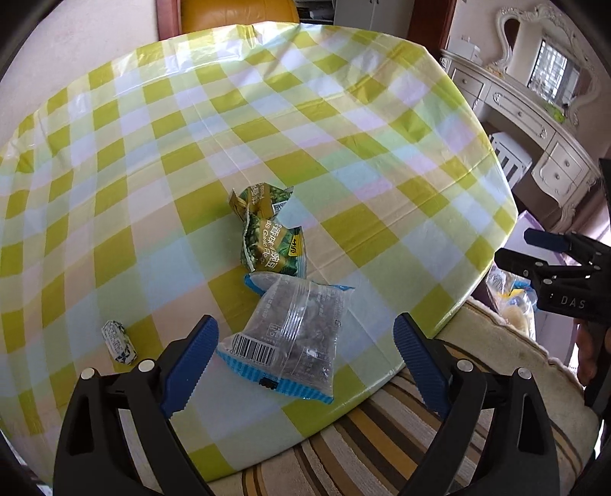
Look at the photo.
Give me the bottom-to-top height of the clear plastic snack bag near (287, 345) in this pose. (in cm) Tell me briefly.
It's 4.2 cm tall.
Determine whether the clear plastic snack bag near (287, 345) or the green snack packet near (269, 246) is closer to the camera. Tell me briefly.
The clear plastic snack bag, I think.
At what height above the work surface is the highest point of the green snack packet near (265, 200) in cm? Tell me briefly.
It reaches 3.7 cm.
